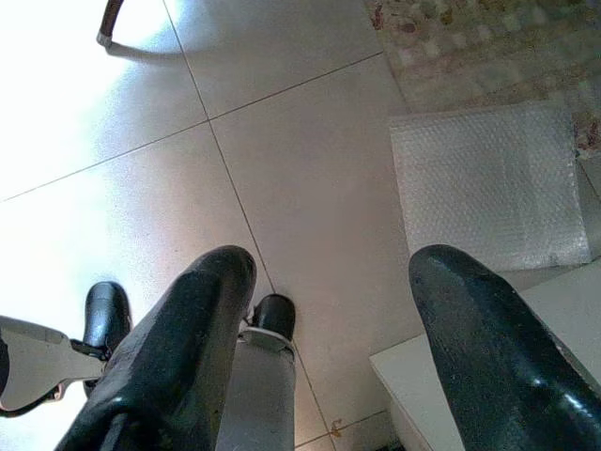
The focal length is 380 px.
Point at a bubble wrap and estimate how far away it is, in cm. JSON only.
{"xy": [486, 176], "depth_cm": 67.6}
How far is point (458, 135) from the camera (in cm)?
68.7
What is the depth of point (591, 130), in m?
0.697
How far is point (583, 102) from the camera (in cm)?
70.2
